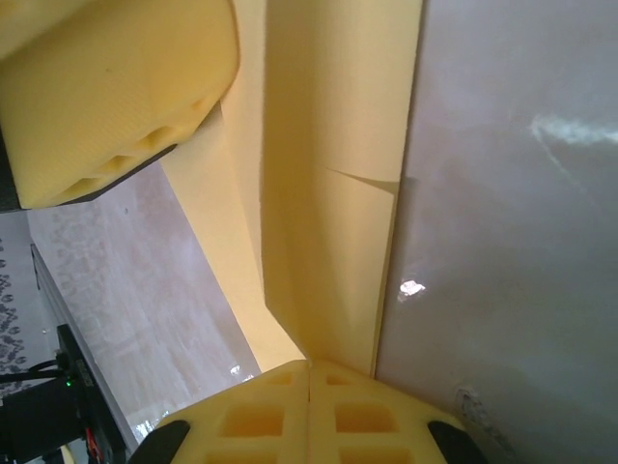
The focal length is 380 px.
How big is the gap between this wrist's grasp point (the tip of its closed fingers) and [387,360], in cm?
2.3

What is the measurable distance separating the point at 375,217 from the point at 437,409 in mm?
36

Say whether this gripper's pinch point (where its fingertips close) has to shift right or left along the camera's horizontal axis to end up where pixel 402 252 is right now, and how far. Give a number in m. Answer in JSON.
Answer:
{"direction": "right", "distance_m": 0.017}

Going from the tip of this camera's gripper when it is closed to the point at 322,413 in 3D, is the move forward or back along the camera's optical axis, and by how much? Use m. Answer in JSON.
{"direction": "back", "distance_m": 0.028}

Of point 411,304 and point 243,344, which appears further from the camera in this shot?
point 243,344

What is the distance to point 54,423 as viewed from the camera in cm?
33.7

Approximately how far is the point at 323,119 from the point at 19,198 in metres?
0.066

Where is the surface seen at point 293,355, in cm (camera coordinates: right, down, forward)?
(-0.4, 3.2, 10.3)

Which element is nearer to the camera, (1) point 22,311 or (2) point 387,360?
(2) point 387,360

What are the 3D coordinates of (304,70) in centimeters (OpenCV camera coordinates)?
(-0.1, -3.3, 7.5)

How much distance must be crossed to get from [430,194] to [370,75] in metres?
0.024

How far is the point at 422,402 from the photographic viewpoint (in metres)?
0.069

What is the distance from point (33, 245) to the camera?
533mm

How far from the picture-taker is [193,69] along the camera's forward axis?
0.078 metres

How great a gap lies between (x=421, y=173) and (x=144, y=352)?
0.648ft

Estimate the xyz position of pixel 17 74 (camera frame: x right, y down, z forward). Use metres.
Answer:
(-0.054, -0.030, 0.070)

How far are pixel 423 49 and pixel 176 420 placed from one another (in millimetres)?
75

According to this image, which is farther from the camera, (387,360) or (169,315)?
(169,315)

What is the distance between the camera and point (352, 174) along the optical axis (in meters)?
0.075

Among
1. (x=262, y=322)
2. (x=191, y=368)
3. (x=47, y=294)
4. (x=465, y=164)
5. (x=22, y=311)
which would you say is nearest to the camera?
(x=465, y=164)

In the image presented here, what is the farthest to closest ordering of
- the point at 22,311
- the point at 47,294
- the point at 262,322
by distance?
the point at 22,311
the point at 47,294
the point at 262,322

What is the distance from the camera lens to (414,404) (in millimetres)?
68

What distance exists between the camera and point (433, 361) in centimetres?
7.2

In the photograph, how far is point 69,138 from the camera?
0.250 feet

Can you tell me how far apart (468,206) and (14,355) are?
2.449 ft

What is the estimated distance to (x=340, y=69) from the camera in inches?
2.80

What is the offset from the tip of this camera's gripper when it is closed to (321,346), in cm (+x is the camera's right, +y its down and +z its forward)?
(0.2, -0.8, 0.0)
